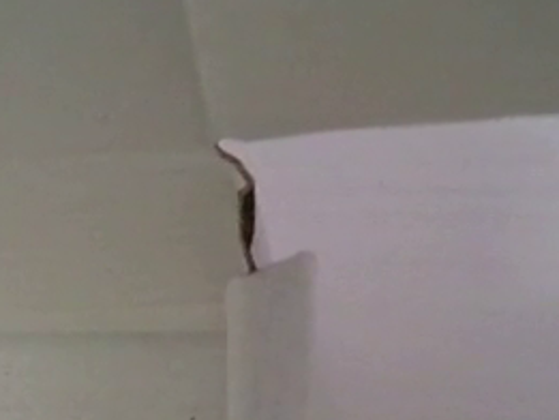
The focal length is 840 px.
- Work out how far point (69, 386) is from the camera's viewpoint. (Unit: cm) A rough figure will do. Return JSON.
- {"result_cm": 10}
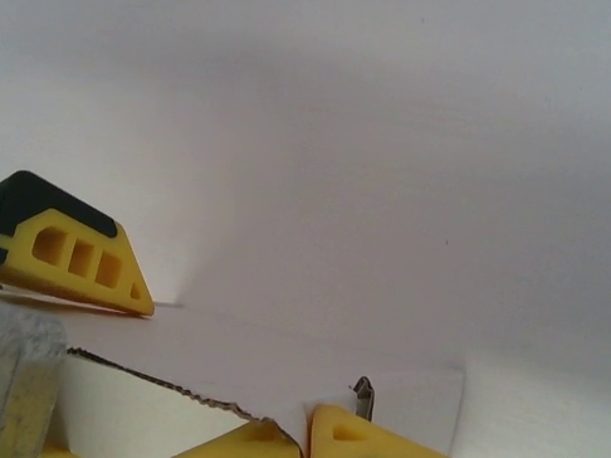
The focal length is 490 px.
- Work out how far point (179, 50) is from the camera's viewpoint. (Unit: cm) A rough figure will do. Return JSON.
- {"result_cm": 31}
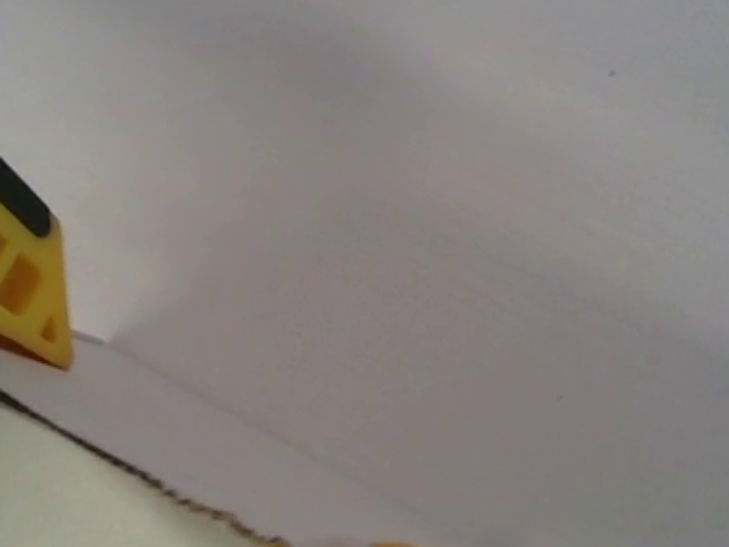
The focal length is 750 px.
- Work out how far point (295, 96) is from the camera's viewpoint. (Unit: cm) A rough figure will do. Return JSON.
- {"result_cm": 28}
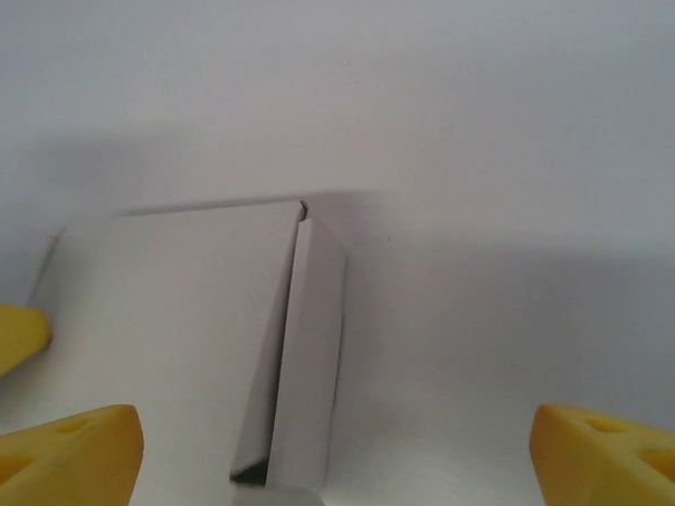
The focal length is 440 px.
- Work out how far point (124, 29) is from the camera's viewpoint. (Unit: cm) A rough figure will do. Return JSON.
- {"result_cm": 34}
